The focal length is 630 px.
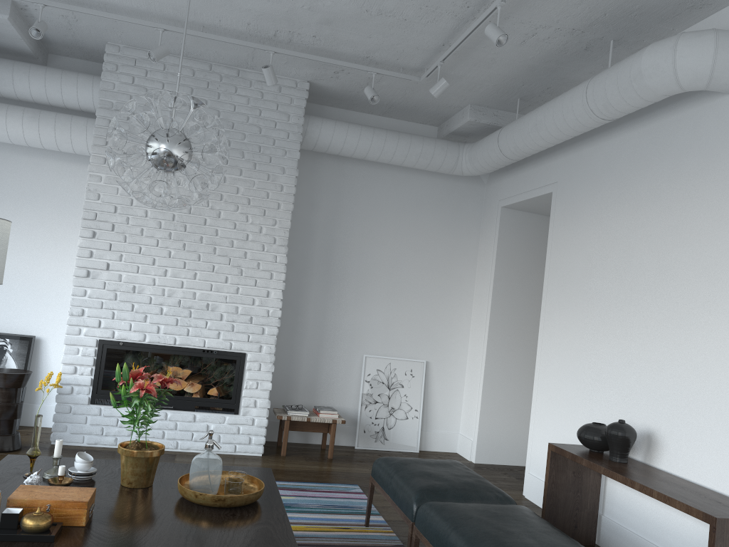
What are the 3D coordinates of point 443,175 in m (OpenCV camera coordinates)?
(0.80, -0.99, 6.37)

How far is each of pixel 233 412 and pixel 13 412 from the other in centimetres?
161

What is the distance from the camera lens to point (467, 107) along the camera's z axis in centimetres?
564

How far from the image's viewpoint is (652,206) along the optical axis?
12.9 feet

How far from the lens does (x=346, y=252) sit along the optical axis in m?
6.10

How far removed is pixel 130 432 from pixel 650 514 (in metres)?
3.78

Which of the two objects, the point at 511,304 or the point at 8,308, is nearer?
the point at 8,308

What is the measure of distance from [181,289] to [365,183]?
6.81ft

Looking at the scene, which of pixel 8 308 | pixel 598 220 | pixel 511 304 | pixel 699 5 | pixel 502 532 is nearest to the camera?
pixel 502 532

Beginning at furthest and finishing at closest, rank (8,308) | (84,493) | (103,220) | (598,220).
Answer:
(8,308) > (103,220) > (598,220) > (84,493)

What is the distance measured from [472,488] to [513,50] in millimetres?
2936

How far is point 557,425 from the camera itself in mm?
4653

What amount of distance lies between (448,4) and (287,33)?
127 centimetres

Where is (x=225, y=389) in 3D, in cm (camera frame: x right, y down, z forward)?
(-115, 97, 524)

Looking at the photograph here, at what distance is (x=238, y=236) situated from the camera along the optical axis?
17.3 ft

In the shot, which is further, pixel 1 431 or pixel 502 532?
pixel 1 431

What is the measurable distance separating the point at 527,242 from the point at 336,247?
1858 mm

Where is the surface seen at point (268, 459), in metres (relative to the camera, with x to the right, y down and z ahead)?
(-0.79, 1.53, 5.22)

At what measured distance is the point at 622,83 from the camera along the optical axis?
12.0 feet

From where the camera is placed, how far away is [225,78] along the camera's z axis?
17.4 ft

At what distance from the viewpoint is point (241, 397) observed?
5.26 meters

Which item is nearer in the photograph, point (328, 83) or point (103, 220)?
point (103, 220)

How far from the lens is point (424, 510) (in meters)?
2.95
